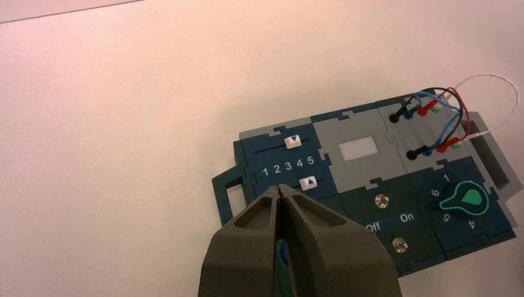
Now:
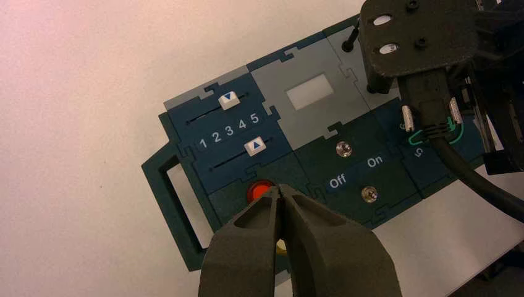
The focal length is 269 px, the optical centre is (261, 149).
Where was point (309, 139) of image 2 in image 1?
[353, 187]
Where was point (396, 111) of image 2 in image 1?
[429, 179]
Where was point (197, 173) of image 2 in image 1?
[256, 195]
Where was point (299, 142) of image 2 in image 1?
[344, 187]
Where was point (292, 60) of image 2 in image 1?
[346, 121]
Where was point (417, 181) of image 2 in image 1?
[443, 243]
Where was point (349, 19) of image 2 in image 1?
[398, 97]
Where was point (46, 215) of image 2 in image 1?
[110, 205]
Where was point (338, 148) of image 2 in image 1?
[377, 199]
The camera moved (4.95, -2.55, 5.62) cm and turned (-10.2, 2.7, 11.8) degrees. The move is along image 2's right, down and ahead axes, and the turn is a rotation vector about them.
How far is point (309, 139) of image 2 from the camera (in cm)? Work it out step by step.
In image 1: (353, 187)
Lens distortion: small
With the camera's turn undone = (353, 187) rotated by (10.2, -2.7, -11.8) degrees = (340, 121)
Parallax in x = 340 - 309 = 31 px
Pixels from centre = 340 - 261 = 79 px
Depth = (focal length * move right - pixels from centre * move ahead) / parallax = (269 * 4.95 - 79 * 5.62) / 31 = (1331.55 - 443.98) / 31 = 887.57 / 31 = 28.6 cm
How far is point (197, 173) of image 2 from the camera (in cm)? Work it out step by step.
In image 1: (256, 195)
Lens distortion: small
With the camera's turn undone = (256, 195) rotated by (10.2, -2.7, -11.8) degrees = (248, 148)
Parallax in x = 248 - 197 = 51 px
Pixels from centre = 248 - 261 = -13 px
Depth = (focal length * move right - pixels from centre * move ahead) / parallax = (269 * 4.95 - (-13) * 5.62) / 51 = (1331.55 - (-73.06)) / 51 = 1404.61 / 51 = 27.5 cm
